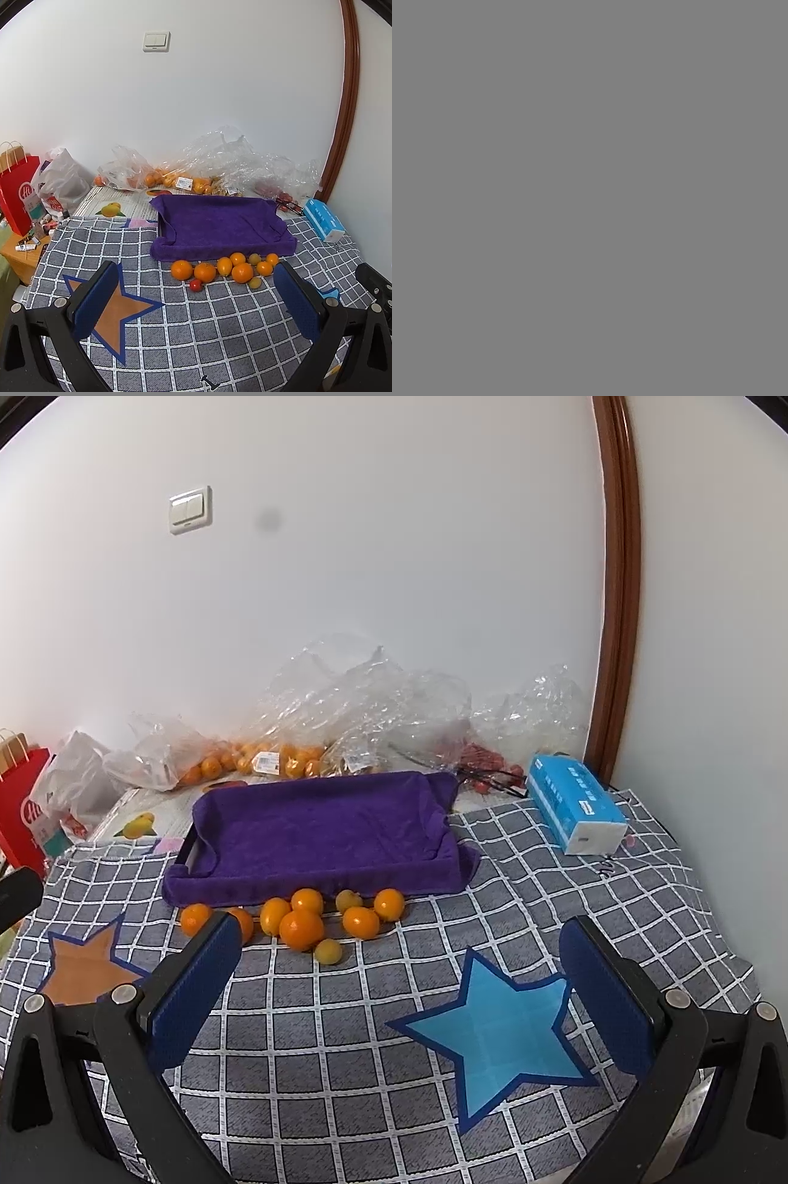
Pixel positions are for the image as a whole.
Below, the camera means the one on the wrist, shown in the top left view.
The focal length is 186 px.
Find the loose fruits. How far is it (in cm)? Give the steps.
Position in the image: (224, 268)
Endpoints: (224, 257), (224, 277)
Apparent span = 277 - 257 = 20 px
Actual span ≈ 3.9 cm
Distance = focal length · actual span / apparent span = 186 · 3.9 / 20 = 36.3 cm
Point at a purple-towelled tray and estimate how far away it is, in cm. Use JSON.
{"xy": [218, 223], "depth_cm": 49.1}
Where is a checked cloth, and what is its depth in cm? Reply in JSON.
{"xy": [170, 332], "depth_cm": 24.2}
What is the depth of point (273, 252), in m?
0.405
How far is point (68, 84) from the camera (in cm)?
44.6
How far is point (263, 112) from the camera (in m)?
0.577
